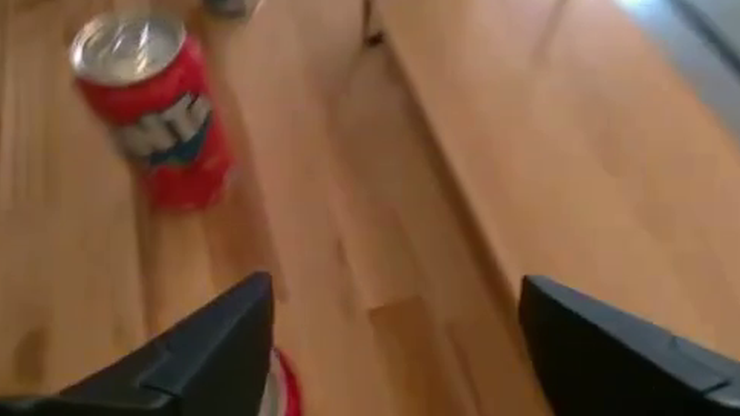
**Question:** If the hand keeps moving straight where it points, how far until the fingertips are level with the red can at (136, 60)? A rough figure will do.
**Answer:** 0.16m

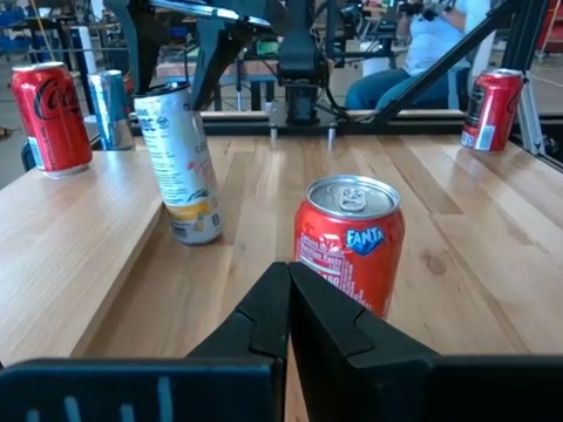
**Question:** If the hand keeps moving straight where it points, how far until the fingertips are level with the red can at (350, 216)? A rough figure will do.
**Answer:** 0.10m

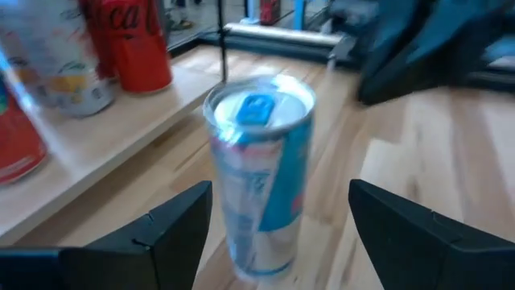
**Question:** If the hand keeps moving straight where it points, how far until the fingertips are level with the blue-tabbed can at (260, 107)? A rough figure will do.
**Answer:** 0.02m

